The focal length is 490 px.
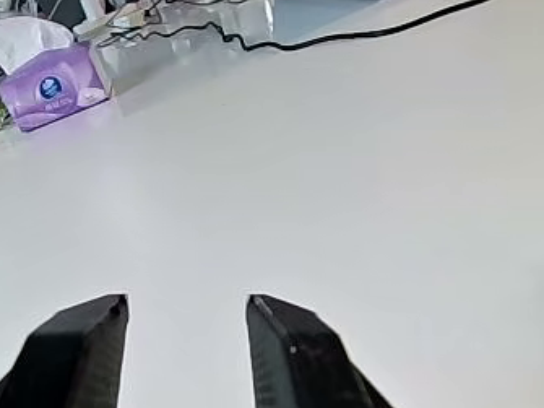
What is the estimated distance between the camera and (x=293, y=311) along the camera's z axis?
84 millimetres

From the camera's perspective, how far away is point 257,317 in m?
0.088

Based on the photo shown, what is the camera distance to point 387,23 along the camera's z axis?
1.732ft

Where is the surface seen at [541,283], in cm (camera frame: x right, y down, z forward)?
(9.4, 2.9, 18.7)

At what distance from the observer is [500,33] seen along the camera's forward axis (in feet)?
1.366

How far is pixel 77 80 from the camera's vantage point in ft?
2.064

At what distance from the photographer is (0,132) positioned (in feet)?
2.280

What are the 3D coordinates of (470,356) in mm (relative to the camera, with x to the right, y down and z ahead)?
(65, 50, 166)

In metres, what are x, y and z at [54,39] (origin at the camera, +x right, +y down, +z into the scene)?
(-0.273, -0.204, 0.627)

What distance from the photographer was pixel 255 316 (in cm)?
9.0

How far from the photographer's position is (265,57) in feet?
1.900

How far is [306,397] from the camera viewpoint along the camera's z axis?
0.203 ft
